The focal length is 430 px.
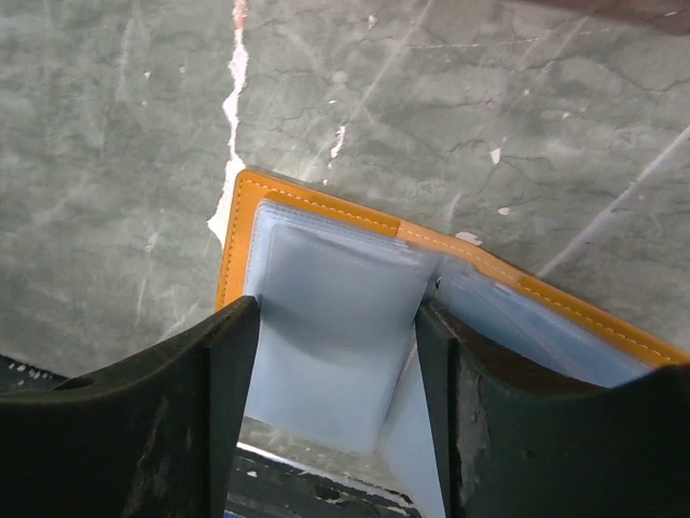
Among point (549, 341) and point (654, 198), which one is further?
point (549, 341)

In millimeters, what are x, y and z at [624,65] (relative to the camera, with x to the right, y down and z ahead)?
(71, -50, 109)

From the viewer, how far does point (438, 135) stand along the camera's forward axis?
12.7 centimetres

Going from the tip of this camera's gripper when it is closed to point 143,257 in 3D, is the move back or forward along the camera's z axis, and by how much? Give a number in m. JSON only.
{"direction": "forward", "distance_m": 0.024}

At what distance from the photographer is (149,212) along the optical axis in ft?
0.534

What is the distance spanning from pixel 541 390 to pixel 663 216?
0.090 m

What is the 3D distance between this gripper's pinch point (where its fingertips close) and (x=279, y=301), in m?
0.023

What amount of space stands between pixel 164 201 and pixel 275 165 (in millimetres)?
49

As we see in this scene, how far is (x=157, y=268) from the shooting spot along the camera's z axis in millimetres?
174

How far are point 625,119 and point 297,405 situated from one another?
0.481ft

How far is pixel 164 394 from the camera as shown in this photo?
0.268 ft

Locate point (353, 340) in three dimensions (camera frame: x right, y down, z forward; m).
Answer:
(0.000, 0.030, 0.150)

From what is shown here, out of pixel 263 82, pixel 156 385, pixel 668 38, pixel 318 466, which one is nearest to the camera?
pixel 156 385

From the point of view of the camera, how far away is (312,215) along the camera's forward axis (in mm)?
142

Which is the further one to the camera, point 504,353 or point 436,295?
point 436,295

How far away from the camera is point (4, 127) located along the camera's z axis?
6.33 inches

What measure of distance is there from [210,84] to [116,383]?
9.8 centimetres

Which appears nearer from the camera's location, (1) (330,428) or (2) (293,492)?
(1) (330,428)

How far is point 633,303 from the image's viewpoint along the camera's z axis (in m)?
0.136

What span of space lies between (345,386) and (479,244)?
72mm

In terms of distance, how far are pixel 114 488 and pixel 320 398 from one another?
103mm

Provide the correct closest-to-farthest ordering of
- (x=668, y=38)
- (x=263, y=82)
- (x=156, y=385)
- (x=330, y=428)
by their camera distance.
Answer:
(x=156, y=385)
(x=668, y=38)
(x=263, y=82)
(x=330, y=428)

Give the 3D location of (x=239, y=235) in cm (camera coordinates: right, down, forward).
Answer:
(-4.2, -0.7, 15.8)

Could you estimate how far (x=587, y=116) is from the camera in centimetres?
11.6

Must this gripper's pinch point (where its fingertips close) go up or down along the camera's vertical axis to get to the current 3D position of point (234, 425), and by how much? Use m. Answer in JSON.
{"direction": "down", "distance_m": 0.035}

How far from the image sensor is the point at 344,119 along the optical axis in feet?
0.431

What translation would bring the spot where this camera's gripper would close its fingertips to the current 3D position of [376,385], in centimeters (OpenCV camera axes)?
(1.2, 3.1, 0.7)
